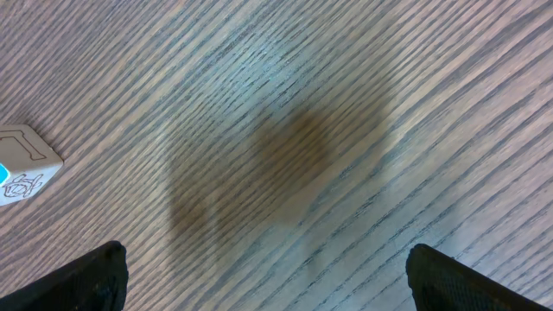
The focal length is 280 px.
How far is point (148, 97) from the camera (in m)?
0.14
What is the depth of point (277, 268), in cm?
15.3
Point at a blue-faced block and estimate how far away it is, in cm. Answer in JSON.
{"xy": [17, 168], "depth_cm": 13.8}
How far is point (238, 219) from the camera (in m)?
0.15
